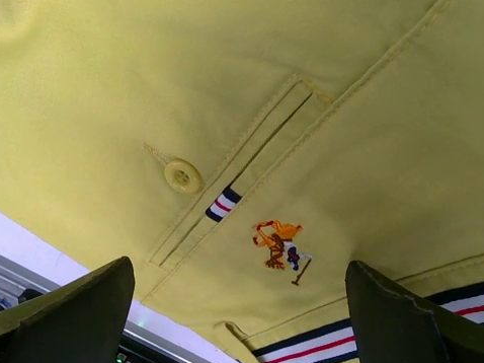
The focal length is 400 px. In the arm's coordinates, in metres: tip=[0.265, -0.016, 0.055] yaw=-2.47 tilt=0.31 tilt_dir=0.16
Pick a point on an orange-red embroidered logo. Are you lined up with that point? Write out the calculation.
Orange-red embroidered logo: pixel (278, 239)
Spot straight below the gripper: (250, 242)
Gap right in the image ≈ 0.012 m
Gap up in the image ≈ 0.006 m
Image right, in the arm's axes = (cos(yaw), sin(yaw)) = (cos(-2.47), sin(-2.47)) = (-0.783, -0.622)
Image up, in the arm's axes = (-sin(yaw), cos(yaw)) = (0.622, -0.783)
Move = gap right · image right + gap up · image up = 0.012 · (-0.783, -0.622) + 0.006 · (0.622, -0.783) = (-0.006, -0.012) m
Target = tip + move = (0.265, -0.016) + (-0.006, -0.012) = (0.259, -0.028) m
Distance to move = √((-0.006)² + (-0.012)²) = 0.013 m
Lined up (within 0.02 m)? 0.013 < 0.02, so yes
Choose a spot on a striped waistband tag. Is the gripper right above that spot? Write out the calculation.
Striped waistband tag: pixel (227, 201)
Spot straight below the gripper: (250, 242)
Gap right in the image ≈ -0.010 m
Gap up in the image ≈ 0.018 m
Image right, in the arm's axes = (cos(yaw), sin(yaw)) = (cos(-2.47), sin(-2.47)) = (-0.783, -0.622)
Image up, in the arm's axes = (-sin(yaw), cos(yaw)) = (0.622, -0.783)
Move = gap right · image right + gap up · image up = -0.010 · (-0.783, -0.622) + 0.018 · (0.622, -0.783) = (0.019, -0.008) m
Target = tip + move = (0.265, -0.016) + (0.019, -0.008) = (0.284, -0.024) m
Distance to move = √(0.019² + (-0.008)²) = 0.021 m
Lined up (within 0.02 m)? 0.021 ≥ 0.02, so no
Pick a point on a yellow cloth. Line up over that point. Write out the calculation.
Yellow cloth: pixel (373, 112)
Spot straight below the gripper: (250, 242)
Gap right in the image ≈ 0.036 m
Gap up in the image ≈ 0.063 m
Image right, in the arm's axes = (cos(yaw), sin(yaw)) = (cos(-2.47), sin(-2.47)) = (-0.783, -0.622)
Image up, in the arm's axes = (-sin(yaw), cos(yaw)) = (0.622, -0.783)
Move = gap right · image right + gap up · image up = 0.036 · (-0.783, -0.622) + 0.063 · (0.622, -0.783) = (0.011, -0.072) m
Target = tip + move = (0.265, -0.016) + (0.011, -0.072) = (0.276, -0.088) m
Distance to move = √(0.011² + (-0.072)²) = 0.073 m
Already lined up (within 0.02 m)? 0.073 ≥ 0.02, so no
